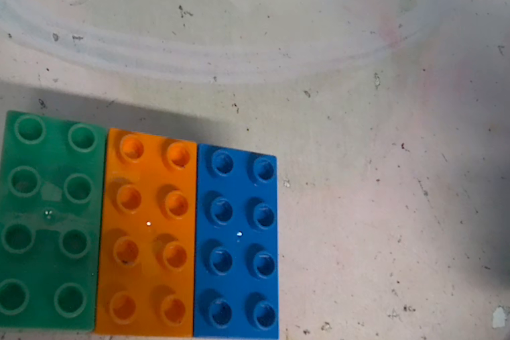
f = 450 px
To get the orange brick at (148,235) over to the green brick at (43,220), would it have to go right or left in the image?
left
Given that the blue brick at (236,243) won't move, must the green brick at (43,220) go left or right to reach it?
right
